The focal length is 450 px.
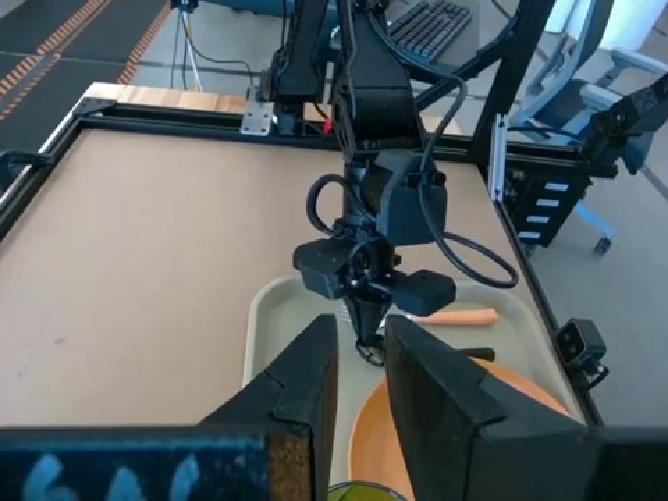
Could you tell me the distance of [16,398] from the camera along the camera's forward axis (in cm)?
44.7

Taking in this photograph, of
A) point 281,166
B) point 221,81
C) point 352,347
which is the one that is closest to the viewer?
point 352,347

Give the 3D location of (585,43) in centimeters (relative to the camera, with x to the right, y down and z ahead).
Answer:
(112.3, -92.6, 204.1)

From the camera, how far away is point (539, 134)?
3.390ft

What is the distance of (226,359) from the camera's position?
0.51m

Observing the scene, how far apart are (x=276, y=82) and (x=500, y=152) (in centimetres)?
42.7

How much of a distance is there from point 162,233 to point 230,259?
112mm

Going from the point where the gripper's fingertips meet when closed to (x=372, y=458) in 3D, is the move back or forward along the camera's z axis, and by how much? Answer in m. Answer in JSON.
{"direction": "forward", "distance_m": 0.323}

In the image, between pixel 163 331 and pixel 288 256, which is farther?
pixel 288 256

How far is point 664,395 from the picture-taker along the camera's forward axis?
65.61 inches

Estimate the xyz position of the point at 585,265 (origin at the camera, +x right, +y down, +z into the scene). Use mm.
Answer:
(1165, 68, 2116)

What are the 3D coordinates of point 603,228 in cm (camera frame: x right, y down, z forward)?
(133.0, -10.6, 225.5)

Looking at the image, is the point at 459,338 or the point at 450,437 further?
the point at 459,338

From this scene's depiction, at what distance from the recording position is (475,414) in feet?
0.20

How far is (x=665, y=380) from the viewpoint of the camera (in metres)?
1.72

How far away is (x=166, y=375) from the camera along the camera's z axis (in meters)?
0.49

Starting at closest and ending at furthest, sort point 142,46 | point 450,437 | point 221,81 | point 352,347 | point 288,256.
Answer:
point 450,437 → point 352,347 → point 288,256 → point 221,81 → point 142,46

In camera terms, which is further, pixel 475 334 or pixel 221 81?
pixel 221 81

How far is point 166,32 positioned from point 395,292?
3419 mm

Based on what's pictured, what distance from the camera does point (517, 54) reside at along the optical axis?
2.503 ft

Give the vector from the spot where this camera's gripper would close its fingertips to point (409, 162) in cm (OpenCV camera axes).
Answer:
(5.5, -9.2, 26.3)

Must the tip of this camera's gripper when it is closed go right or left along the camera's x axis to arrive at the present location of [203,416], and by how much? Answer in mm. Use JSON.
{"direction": "left", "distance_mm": 142}

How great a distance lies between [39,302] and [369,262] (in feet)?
1.33

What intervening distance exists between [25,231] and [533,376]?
0.70 metres

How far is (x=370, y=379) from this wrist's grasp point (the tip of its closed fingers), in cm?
42.3

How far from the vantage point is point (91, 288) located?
1.827 ft
